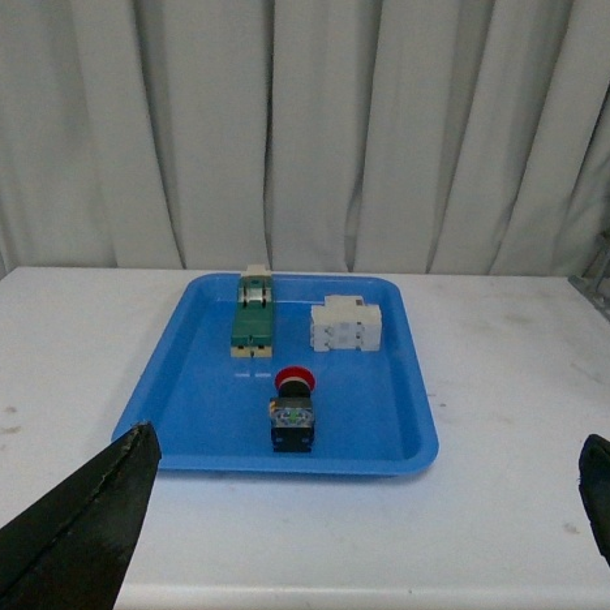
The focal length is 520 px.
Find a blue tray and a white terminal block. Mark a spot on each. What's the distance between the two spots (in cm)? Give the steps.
Blue tray: at (203, 398), depth ≈ 51.5 cm
White terminal block: at (343, 325), depth ≈ 56.8 cm
Difference across the image ≈ 15.8 cm
Depth difference = 56.8 - 51.5 = 5.3 cm
Straight-line distance = √(difference across the image² + depth difference²) = √(15.8² + 5.3²) = 16.7 cm
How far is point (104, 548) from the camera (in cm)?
8.1
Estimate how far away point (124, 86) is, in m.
0.607
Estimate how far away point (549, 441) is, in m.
0.474
